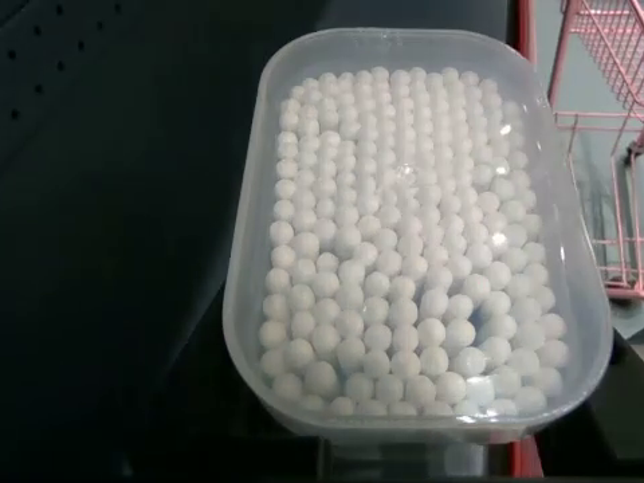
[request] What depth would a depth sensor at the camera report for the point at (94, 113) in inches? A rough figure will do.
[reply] roughly 11 inches
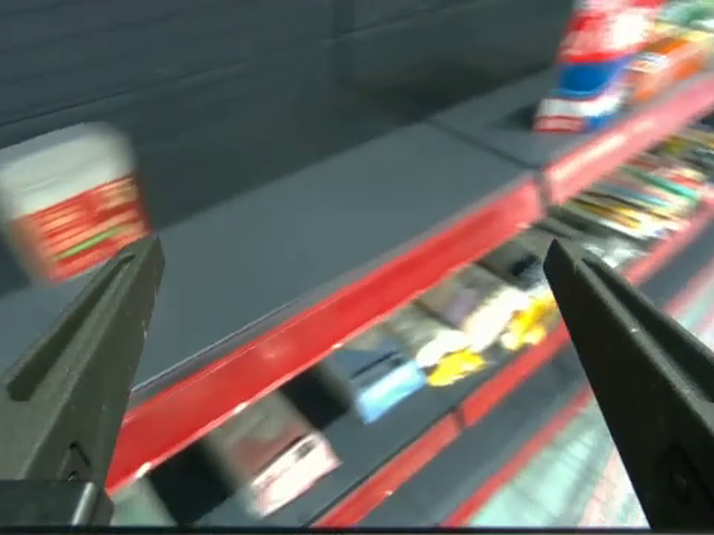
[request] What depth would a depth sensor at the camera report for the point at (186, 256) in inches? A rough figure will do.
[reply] roughly 15 inches
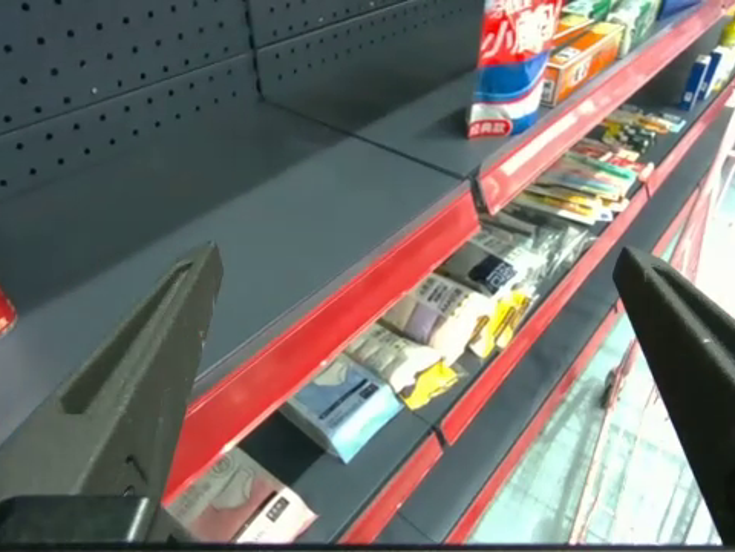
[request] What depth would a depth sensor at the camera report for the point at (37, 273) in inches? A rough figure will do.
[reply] roughly 15 inches
